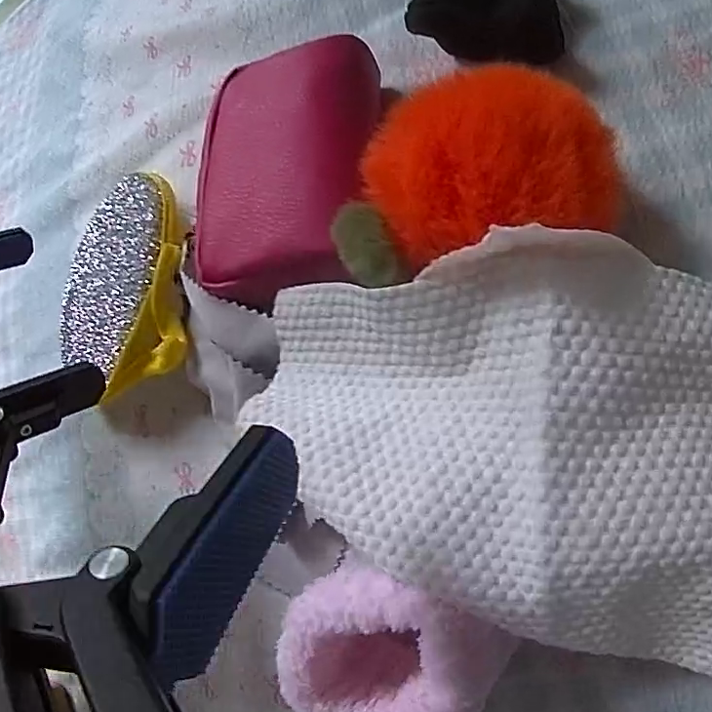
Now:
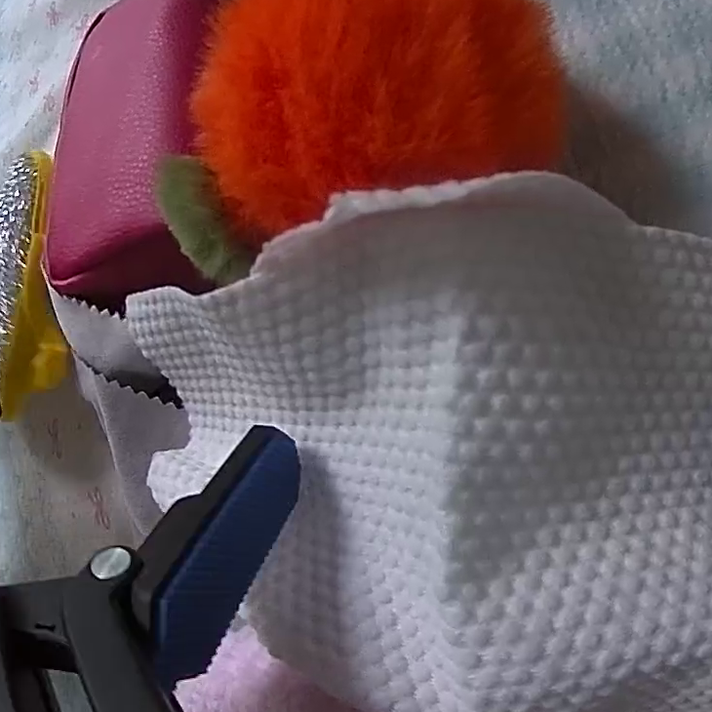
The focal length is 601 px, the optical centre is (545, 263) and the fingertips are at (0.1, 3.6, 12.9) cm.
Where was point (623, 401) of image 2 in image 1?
[658, 378]
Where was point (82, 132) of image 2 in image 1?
[232, 169]
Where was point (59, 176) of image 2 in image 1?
[205, 201]
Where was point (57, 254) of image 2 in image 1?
[211, 263]
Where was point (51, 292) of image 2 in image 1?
[195, 292]
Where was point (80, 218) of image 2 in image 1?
[235, 238]
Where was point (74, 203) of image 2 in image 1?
[228, 226]
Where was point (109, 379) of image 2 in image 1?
[245, 366]
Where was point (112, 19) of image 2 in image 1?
[251, 78]
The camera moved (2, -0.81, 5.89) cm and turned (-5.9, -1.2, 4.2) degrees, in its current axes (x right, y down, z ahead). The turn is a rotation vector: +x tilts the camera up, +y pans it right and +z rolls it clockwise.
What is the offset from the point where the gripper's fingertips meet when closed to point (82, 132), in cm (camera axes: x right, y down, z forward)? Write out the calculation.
In image 1: (232, 169)
Lens distortion: too large to triangulate
Depth by eye: about 12.4 cm
Right of the camera: about -12.6 cm
Down from the camera: about -3.6 cm
From the fingertips = (right, down, depth) - fingertips = (-12.6, -3.6, 12.4) - (0.1, 3.6, 12.9) = (-12.7, -7.2, -0.5) cm
Between the fingers? no
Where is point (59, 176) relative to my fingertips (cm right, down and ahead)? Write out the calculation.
In image 1: (205, 201)
Lens distortion: too large to triangulate
Depth by eye: about 12.3 cm
Right of the camera: about -13.4 cm
Down from the camera: about -2.4 cm
From the fingertips = (right, down, depth) - fingertips = (-13.4, -2.4, 12.3) - (0.1, 3.6, 12.9) = (-13.5, -6.0, -0.6) cm
Between the fingers? no
